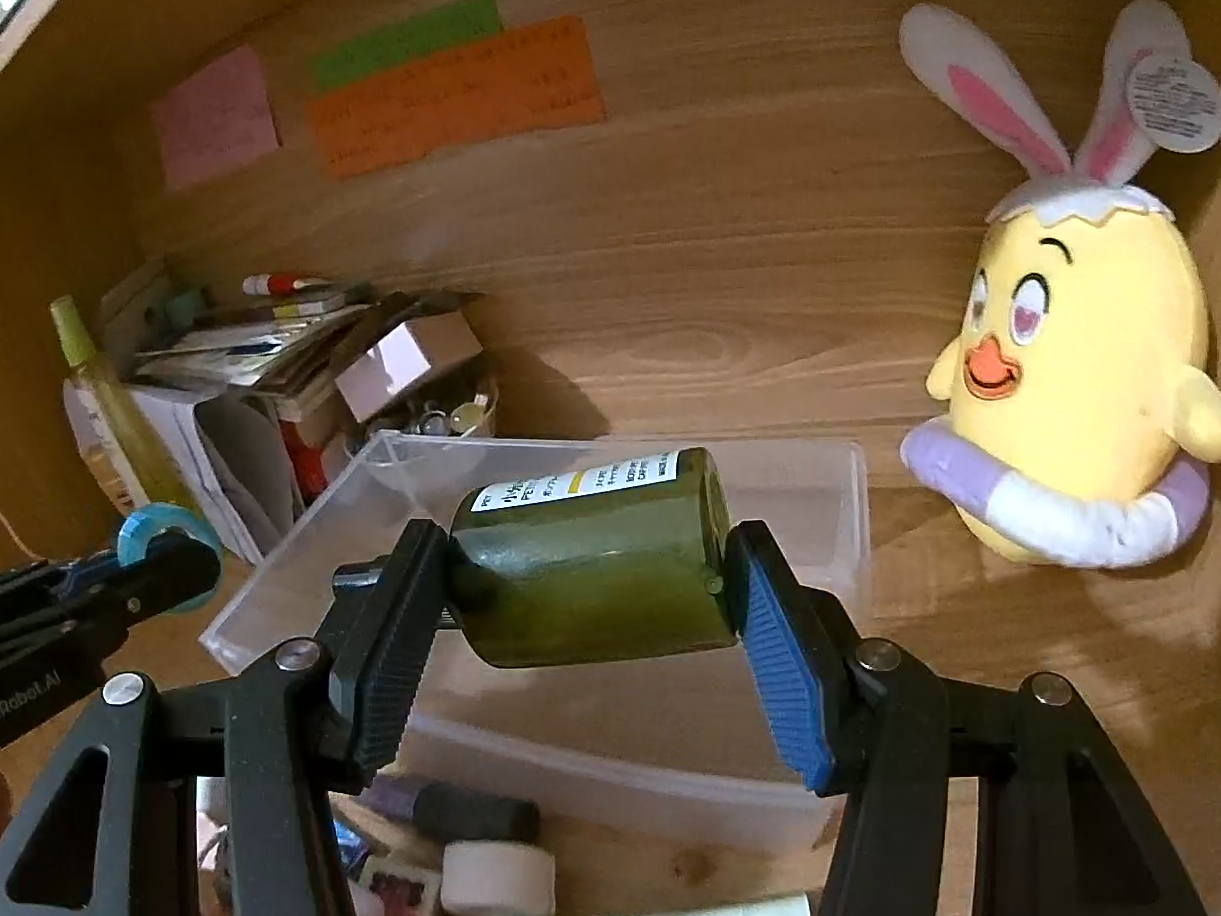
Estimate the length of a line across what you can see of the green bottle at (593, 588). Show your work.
Actual size ≈ 3.7 cm
Endpoints: (577, 472), (603, 660)
Apparent size = sqrt((603 - 577)^2 + (660 - 472)^2) = 190 px
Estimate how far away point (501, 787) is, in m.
0.197
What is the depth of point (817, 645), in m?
0.079
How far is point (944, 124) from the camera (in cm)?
27.1
